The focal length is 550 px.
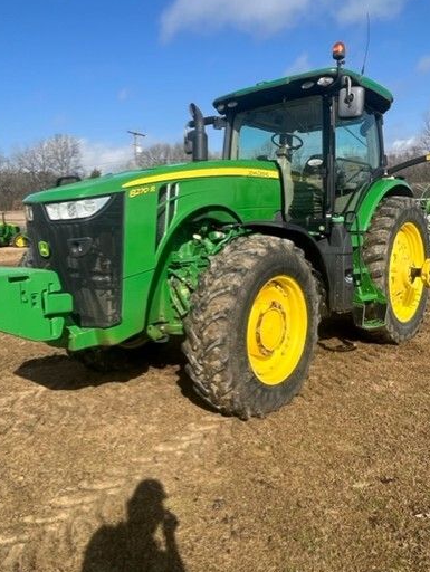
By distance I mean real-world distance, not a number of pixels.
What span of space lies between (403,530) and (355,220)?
298 centimetres

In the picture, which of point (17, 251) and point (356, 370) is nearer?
point (356, 370)

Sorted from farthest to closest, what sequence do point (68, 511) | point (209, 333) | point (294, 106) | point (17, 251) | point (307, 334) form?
point (17, 251)
point (294, 106)
point (307, 334)
point (209, 333)
point (68, 511)

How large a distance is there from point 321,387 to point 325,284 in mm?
859

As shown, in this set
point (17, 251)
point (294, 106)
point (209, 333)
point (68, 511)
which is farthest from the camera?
point (17, 251)

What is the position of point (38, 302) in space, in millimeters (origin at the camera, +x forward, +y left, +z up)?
(3211, 1032, -94)

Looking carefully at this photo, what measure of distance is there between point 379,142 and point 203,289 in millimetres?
3317

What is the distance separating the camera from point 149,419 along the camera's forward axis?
12.2 feet

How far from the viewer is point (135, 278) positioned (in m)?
3.37

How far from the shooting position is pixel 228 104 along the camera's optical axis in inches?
205

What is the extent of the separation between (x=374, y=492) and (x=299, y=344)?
1411mm

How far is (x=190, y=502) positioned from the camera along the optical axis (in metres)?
2.74

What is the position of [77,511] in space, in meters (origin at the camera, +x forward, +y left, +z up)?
(2.70, 0.67, -1.10)

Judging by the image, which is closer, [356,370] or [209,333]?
[209,333]

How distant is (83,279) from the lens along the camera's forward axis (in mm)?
3351

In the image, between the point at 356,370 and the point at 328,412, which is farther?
the point at 356,370

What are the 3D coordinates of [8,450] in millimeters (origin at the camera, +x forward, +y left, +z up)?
(3333, 1245, -992)

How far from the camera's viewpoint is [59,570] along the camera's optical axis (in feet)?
7.54

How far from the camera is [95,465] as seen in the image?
10.3 feet

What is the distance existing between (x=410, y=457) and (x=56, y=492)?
1.94m

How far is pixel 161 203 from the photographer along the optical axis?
3.49 m

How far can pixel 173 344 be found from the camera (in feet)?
18.5

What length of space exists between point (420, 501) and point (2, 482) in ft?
7.10
